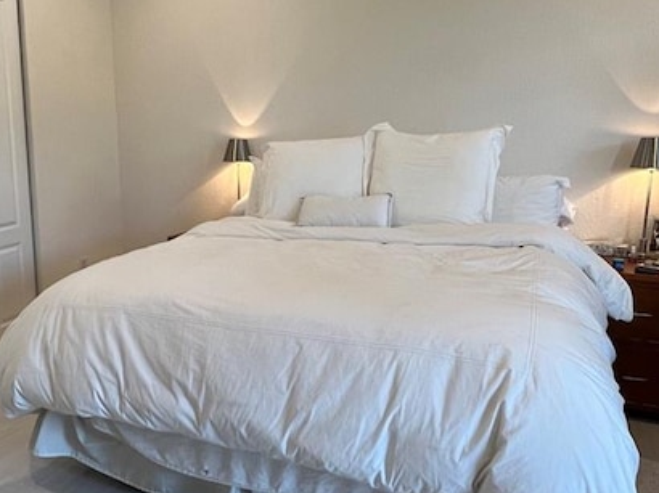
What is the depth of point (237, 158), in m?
3.713
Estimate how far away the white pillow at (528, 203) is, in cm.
288.3
